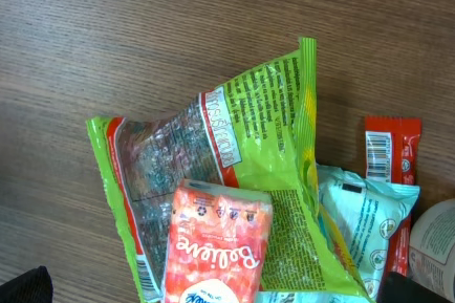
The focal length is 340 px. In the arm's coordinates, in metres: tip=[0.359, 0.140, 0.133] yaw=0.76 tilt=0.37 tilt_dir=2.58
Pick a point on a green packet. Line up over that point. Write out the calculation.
Green packet: pixel (237, 142)
Spot straight below the gripper: (230, 219)
Offset right in the image ≈ 0.003 m
Offset up in the image ≈ 0.040 m
Image right, in the arm's axes = (cos(yaw), sin(yaw)) = (cos(0.76), sin(0.76)) = (0.725, 0.689)
Image up, in the arm's axes = (-sin(yaw), cos(yaw)) = (-0.689, 0.725)
Move = offset right × image right + offset up × image up = 0.003 × (0.725, 0.689) + 0.040 × (-0.689, 0.725) = (-0.025, 0.031) m
New position = tip + move = (0.359, 0.140) + (-0.025, 0.031) = (0.334, 0.171) m
Length of the move = √((-0.025)² + 0.031²) = 0.040 m
Lined up before moving (within 0.02 m)? 0.040 ≥ 0.02, so no
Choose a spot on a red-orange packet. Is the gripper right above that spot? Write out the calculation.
Red-orange packet: pixel (391, 132)
Spot straight below the gripper: (230, 219)
Offset right in the image ≈ 0.101 m
Offset up in the image ≈ 0.045 m
Image right, in the arm's axes = (cos(yaw), sin(yaw)) = (cos(0.76), sin(0.76)) = (0.725, 0.689)
Image up, in the arm's axes = (-sin(yaw), cos(yaw)) = (-0.689, 0.725)
Move = offset right × image right + offset up × image up = 0.101 × (0.725, 0.689) + 0.045 × (-0.689, 0.725) = (0.042, 0.102) m
New position = tip + move = (0.359, 0.140) + (0.042, 0.102) = (0.401, 0.242) m
Length of the move = √(0.042² + 0.102²) = 0.110 m
Lined up (within 0.02 m)? 0.110 ≥ 0.02, so no
